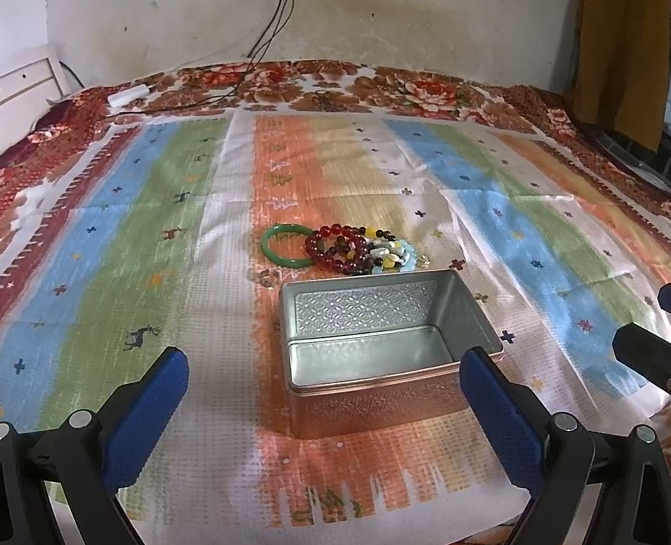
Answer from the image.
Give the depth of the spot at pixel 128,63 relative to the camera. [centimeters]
85.0 cm

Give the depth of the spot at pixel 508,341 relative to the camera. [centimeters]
28.1 cm

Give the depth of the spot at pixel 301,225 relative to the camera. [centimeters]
40.8 cm

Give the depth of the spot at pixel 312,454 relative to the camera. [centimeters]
20.5 cm

